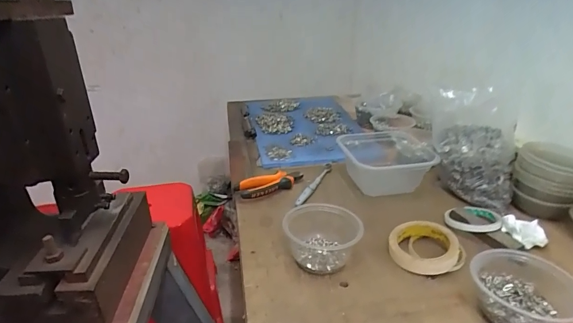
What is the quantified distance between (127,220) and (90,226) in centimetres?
5.4

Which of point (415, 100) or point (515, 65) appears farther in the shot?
point (415, 100)

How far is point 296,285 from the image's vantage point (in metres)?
0.497

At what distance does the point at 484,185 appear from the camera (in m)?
0.651

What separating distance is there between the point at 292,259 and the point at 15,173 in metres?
0.371

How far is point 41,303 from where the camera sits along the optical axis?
44.4 cm

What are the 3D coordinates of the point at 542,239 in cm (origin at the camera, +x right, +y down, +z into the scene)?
(40.2, 12.3, 55.8)

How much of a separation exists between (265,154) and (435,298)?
497 millimetres

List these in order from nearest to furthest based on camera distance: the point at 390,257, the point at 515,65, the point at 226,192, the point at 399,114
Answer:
1. the point at 390,257
2. the point at 515,65
3. the point at 399,114
4. the point at 226,192

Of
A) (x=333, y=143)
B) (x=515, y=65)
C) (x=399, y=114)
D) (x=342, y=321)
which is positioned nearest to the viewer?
(x=342, y=321)

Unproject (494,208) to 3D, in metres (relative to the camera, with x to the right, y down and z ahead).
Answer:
(0.382, 0.086, 0.651)

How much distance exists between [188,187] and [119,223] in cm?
67.1

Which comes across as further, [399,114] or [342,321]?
[399,114]

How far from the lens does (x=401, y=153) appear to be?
811mm

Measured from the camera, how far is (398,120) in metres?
1.013

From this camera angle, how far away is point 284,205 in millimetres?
687

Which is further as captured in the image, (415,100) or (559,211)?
(415,100)

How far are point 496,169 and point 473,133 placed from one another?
104mm

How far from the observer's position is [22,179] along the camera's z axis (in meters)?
0.418

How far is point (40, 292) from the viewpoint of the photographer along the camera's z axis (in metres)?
0.439

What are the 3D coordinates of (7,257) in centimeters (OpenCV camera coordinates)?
(-37.2, 12.8, 47.4)

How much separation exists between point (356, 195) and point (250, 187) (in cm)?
21.5

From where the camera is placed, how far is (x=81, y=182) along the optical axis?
483 millimetres
